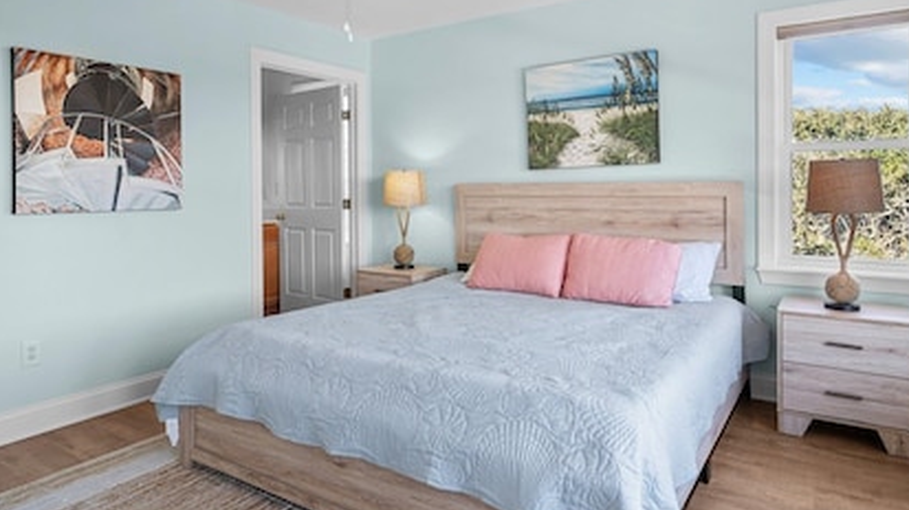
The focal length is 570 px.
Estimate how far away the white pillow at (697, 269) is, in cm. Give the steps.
Edge pixels: (701, 241), (692, 302)
Physical span ≈ 32.2 cm
Span in the image = √((701 − 692)² + (302 − 241)²) = 62 px
Depth = focal length × physical span ÷ span in the image = 570 × 32.2 ÷ 62 = 296.0 cm
